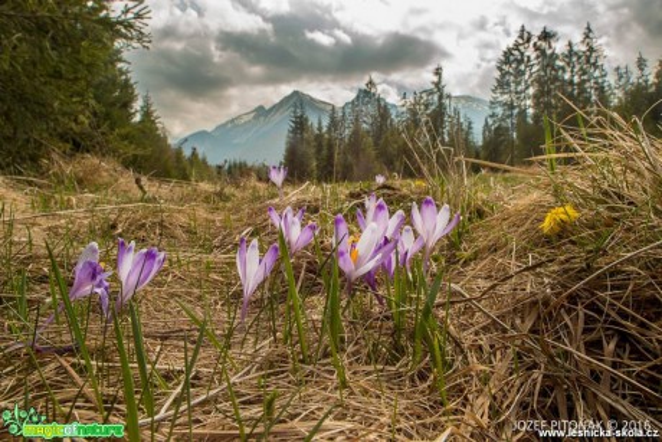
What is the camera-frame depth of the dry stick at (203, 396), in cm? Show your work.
Edge pixels: (140, 425), (269, 342)
True span parallel to the image plane ≈ 8.3 cm
Apparent span = √((269 - 140)² + (425 - 342)²) = 153 px
Focal length ≈ 430 px
Distance from the camera = focal length × true span / apparent span = 430 × 8.3 / 153 = 23.3 cm
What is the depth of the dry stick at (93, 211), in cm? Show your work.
Edge pixels: (0, 219), (188, 204)
True span parallel to the image plane ≈ 33.8 cm
Apparent span = √((188 - 0)² + (219 - 204)²) = 189 px
Distance from the camera = focal length × true span / apparent span = 430 × 33.8 / 189 = 76.9 cm
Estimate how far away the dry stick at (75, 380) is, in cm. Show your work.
Edge pixels: (56, 356), (98, 406)
True span parallel to the image plane ≈ 3.6 cm
Apparent span = √((98 - 56)² + (406 - 356)²) = 65 px
Distance from the camera = focal length × true span / apparent span = 430 × 3.6 / 65 = 23.8 cm
